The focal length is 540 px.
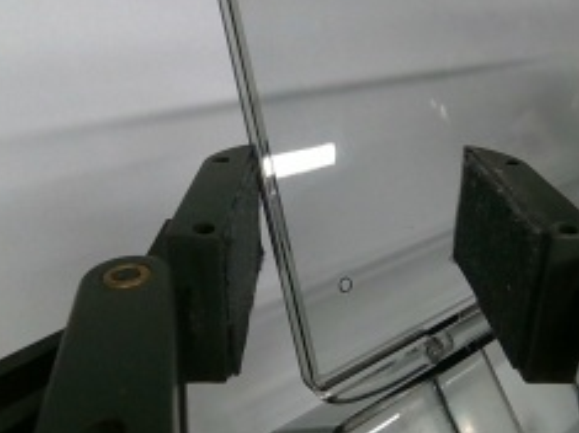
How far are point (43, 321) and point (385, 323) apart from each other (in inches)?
3.74

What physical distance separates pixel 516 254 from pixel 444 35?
15.2cm

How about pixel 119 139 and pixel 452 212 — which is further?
pixel 452 212

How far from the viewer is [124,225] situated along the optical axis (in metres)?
0.143

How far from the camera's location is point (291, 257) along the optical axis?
158 mm

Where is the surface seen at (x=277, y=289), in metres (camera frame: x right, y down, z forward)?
(-0.003, 0.020, 0.152)

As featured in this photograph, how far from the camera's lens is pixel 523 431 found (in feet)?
0.565

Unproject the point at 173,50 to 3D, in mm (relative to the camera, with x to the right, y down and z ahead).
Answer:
(-36, -52, 167)

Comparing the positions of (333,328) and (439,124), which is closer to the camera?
(333,328)

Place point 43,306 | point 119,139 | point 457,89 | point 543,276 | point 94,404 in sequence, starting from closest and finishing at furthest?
point 94,404 < point 543,276 < point 43,306 < point 119,139 < point 457,89

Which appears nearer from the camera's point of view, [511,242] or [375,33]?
[511,242]

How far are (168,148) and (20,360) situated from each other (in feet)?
0.307

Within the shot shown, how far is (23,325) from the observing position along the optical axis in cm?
12.5

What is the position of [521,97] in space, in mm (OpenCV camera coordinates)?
(101, -52, 224)

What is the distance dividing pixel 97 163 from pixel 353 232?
0.078m

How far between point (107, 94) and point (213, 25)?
0.152 feet

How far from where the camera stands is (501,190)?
3.38 inches

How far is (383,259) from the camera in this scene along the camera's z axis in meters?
0.173

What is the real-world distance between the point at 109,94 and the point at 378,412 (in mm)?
118

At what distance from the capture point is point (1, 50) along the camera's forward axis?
0.473ft

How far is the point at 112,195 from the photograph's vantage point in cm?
14.4

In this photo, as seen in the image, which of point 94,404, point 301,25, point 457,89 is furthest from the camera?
point 457,89

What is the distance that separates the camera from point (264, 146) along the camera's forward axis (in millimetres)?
167
